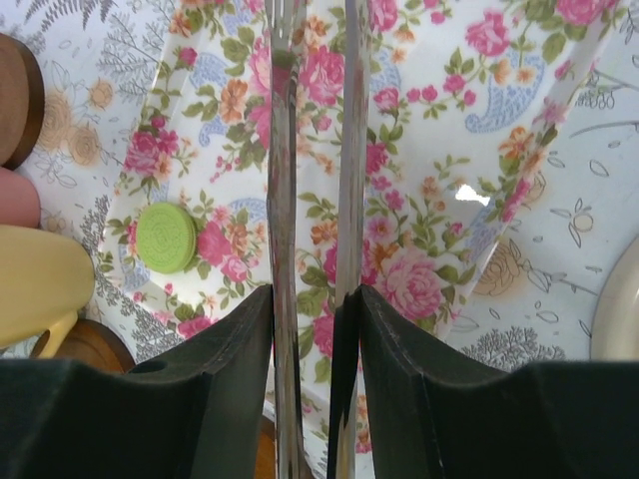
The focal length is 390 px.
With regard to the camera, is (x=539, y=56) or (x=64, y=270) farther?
(x=64, y=270)

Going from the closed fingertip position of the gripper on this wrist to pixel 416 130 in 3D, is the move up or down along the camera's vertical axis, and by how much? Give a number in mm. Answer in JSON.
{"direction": "up", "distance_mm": 74}

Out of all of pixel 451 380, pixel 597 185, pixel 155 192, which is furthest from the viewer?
pixel 155 192

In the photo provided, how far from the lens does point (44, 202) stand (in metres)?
0.300

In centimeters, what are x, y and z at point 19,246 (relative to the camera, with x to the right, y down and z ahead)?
(-18.0, 0.2, 23.3)

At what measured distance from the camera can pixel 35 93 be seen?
0.290 meters

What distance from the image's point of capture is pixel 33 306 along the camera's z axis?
0.237 metres

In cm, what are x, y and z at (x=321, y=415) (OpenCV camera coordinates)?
(0.1, 9.5, 21.6)

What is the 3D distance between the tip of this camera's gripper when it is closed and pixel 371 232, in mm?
63

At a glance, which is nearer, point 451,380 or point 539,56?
point 451,380

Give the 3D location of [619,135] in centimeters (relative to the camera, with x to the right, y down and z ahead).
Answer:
(12.5, -4.5, 16.2)

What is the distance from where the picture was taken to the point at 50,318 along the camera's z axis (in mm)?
252

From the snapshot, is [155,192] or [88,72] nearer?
[155,192]

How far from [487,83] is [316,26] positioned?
9.4cm

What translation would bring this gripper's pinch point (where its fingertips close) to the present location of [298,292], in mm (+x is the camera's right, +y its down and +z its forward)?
(-11, 8, 67)

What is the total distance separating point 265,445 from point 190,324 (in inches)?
3.24

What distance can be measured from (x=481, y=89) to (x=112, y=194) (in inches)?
9.50

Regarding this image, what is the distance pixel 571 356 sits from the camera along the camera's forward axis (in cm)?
17.1

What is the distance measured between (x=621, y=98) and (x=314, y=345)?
182 mm

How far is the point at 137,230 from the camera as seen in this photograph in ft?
0.820

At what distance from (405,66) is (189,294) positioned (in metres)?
0.180

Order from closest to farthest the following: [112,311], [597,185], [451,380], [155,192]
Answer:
[451,380] → [597,185] → [155,192] → [112,311]

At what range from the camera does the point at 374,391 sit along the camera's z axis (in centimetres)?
10.5

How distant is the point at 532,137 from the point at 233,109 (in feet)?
0.519

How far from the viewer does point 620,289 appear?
155 mm

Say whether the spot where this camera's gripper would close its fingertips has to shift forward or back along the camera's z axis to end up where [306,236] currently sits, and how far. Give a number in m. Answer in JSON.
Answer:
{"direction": "forward", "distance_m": 0.065}

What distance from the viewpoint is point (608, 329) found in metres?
0.156
